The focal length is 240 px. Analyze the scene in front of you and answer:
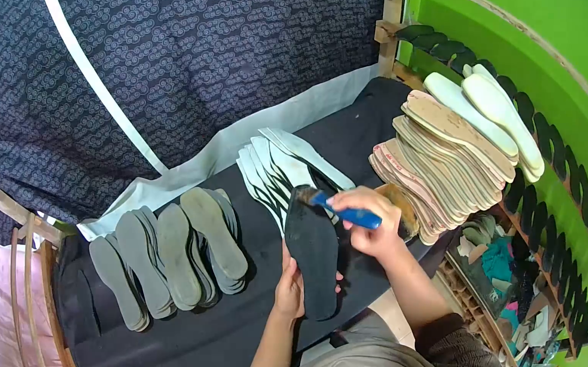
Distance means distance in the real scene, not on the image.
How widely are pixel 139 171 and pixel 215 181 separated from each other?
270 mm

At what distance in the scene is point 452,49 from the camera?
521 mm

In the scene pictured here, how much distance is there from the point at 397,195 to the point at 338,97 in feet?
1.900

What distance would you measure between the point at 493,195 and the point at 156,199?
93.6cm

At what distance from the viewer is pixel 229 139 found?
0.776 meters

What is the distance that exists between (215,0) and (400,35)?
54.5 cm

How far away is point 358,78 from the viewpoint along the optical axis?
2.955 ft

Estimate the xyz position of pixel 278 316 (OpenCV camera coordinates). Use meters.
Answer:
(-0.025, 0.214, 0.336)

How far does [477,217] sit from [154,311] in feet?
3.406

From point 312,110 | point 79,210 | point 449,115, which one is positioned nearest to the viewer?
point 449,115

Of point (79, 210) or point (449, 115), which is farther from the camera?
point (79, 210)

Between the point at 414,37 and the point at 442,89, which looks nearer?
the point at 442,89

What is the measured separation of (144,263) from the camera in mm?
423

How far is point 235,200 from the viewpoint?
55.5 centimetres

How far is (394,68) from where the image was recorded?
2.685 feet

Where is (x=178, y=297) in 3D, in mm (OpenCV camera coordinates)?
(-220, 218, 372)

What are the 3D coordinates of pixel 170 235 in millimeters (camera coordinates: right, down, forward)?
(-269, 114, 455)

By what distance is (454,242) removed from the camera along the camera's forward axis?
68.7cm

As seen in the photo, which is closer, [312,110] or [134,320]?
[134,320]

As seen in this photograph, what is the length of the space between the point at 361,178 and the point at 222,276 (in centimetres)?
40.1

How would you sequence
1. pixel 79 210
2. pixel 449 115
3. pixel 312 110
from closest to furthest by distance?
1. pixel 449 115
2. pixel 79 210
3. pixel 312 110

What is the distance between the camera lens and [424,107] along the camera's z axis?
0.342m

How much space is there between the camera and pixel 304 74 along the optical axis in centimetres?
73.7
